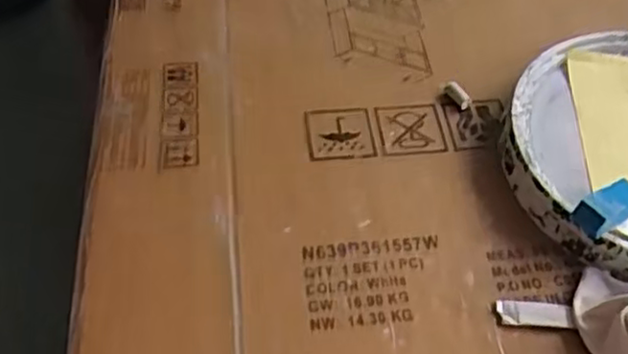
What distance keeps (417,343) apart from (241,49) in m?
0.355

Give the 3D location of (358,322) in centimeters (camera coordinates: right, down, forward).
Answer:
(3.4, 11.0, 54.2)

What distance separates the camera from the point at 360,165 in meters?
0.639

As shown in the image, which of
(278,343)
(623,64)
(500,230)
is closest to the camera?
(278,343)

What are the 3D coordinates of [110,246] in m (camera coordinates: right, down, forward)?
(-0.162, 0.055, 0.603)

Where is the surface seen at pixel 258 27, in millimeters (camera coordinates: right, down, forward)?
(-56, -154, 748)

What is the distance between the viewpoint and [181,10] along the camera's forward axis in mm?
758

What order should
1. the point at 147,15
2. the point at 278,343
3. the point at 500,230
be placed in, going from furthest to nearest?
the point at 147,15 → the point at 500,230 → the point at 278,343

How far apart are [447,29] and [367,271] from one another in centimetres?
33.8

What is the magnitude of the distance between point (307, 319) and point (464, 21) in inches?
16.13

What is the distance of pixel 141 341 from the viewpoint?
55.3 cm

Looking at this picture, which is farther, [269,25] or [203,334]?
[269,25]

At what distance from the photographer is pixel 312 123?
0.669 m

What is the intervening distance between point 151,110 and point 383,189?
22.3 cm

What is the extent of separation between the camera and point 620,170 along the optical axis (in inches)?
23.58

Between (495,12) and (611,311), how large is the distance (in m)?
0.406

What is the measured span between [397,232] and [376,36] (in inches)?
9.34

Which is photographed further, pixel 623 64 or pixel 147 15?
pixel 147 15

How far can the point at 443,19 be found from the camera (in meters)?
0.779

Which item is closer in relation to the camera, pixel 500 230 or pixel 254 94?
pixel 500 230

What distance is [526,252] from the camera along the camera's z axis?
1.896 feet

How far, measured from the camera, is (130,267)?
593 mm

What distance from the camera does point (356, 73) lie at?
27.79 inches
